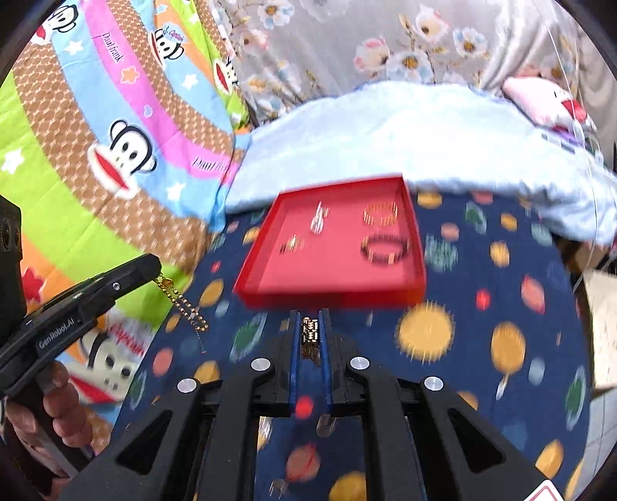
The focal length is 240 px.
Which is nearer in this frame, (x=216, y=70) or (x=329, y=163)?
(x=329, y=163)

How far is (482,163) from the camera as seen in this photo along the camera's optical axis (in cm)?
36.8

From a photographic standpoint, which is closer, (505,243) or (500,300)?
(500,300)

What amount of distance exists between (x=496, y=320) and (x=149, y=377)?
510mm

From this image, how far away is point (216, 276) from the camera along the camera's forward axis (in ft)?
1.37

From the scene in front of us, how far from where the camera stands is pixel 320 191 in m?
0.44

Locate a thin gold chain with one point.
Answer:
(181, 305)

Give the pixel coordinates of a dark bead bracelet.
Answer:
(385, 249)

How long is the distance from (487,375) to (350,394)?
0.22m

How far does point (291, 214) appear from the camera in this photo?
1.555ft

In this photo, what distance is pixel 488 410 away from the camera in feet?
0.50

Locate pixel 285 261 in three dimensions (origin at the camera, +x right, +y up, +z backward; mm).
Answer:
(-39, -3, -385)

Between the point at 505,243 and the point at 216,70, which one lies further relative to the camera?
the point at 216,70

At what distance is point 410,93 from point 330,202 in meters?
0.78

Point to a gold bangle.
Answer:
[381, 213]

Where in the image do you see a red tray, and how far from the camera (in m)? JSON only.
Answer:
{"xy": [328, 274], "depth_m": 0.342}

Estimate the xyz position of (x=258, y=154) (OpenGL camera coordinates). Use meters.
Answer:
(-0.162, 0.332, -0.693)

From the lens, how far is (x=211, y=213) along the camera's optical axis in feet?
1.64

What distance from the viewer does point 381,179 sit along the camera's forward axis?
0.40 m

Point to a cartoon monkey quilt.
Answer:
(108, 147)

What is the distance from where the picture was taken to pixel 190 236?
1.553ft

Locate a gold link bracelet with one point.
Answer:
(311,334)

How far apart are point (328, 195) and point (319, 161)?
14.4cm
